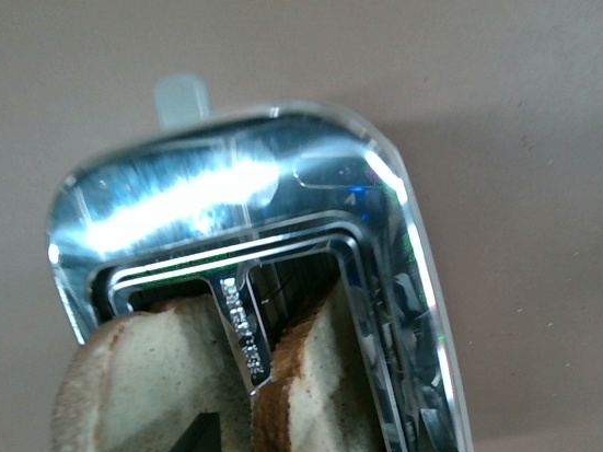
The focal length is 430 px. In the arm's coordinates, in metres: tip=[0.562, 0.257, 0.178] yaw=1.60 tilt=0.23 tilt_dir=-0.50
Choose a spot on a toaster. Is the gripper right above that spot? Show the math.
Toaster: at (268, 185)
Going straight down, the gripper lands at: (320, 427)
Offset right in the picture ≈ -0.015 m
Offset up in the picture ≈ 0.092 m
Picture right, in the arm's axes = (cos(yaw), sin(yaw)) = (cos(1.60), sin(1.60)) = (-0.029, 1.000)
Picture up, in the arm's axes = (-sin(yaw), cos(yaw)) = (-1.000, -0.029)
Move = offset right × picture right + offset up × picture up = -0.015 × (-0.029, 1.000) + 0.092 × (-1.000, -0.029) = (-0.092, -0.018) m
Target = tip + move = (0.562, 0.257) + (-0.092, -0.018) = (0.470, 0.239) m
Length of the move = √((-0.092)² + (-0.018)²) = 0.094 m
Lined up (within 0.02 m)? 0.094 ≥ 0.02, so no
